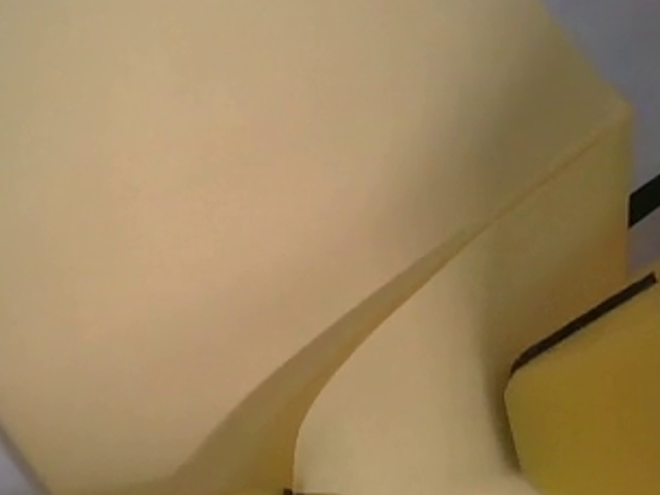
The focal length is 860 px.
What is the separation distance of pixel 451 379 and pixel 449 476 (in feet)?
0.039

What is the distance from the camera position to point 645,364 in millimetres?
87

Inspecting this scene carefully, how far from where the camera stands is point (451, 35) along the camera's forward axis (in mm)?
124

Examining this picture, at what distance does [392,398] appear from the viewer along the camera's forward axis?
105 mm

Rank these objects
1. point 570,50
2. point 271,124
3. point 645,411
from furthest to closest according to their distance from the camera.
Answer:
point 570,50
point 271,124
point 645,411

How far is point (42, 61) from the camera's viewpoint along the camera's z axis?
0.100 meters

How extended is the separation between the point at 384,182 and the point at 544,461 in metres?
0.040

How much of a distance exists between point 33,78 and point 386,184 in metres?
0.046

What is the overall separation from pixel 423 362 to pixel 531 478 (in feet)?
0.064

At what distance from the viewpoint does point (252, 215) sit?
0.344ft

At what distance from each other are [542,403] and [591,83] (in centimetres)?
5.5

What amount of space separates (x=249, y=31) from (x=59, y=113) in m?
0.028

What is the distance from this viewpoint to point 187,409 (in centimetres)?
9.7

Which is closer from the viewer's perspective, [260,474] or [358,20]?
[260,474]

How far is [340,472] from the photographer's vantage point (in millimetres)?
101

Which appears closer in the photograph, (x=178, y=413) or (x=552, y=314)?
(x=178, y=413)

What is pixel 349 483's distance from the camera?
101 millimetres

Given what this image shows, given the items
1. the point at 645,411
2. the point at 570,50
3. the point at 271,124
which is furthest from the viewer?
the point at 570,50

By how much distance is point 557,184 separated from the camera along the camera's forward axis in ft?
0.403

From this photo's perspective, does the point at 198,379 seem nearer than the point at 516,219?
Yes

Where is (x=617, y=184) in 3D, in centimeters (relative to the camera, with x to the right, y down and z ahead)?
(4.2, -0.9, 12.8)

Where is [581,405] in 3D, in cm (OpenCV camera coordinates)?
(2.8, 1.7, 9.7)

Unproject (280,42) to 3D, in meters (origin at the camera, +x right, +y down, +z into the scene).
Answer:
(-0.007, -0.027, 0.113)
